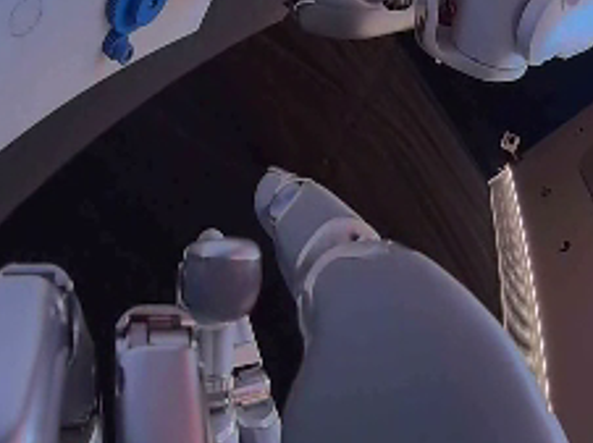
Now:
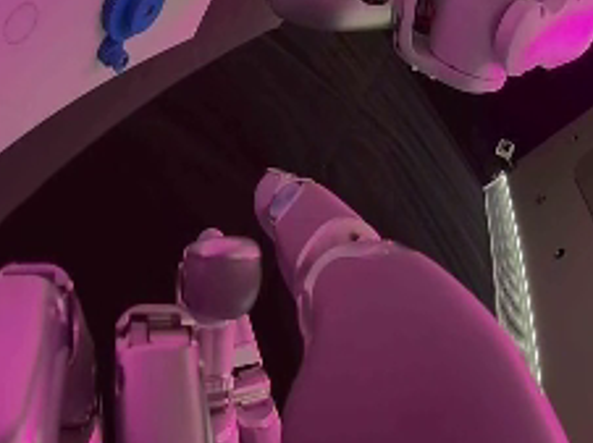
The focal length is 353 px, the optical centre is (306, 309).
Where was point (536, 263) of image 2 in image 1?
[541, 256]
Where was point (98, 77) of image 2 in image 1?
[103, 70]
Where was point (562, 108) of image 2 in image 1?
[567, 101]
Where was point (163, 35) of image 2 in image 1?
[168, 28]
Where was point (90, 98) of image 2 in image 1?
[96, 91]
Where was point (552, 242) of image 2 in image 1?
[557, 235]
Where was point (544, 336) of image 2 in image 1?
[549, 331]
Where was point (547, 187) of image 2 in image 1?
[552, 180]
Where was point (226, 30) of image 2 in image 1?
[231, 23]
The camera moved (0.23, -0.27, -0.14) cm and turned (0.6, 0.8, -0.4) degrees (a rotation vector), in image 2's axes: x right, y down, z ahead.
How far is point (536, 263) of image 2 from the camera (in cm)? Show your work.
Match in image 1: (541, 256)
Lens distortion: too large to triangulate
Depth ~ 190.7 cm
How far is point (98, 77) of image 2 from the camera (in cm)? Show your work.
Match in image 1: (103, 70)
Lens distortion: too large to triangulate
Depth ~ 25.1 cm
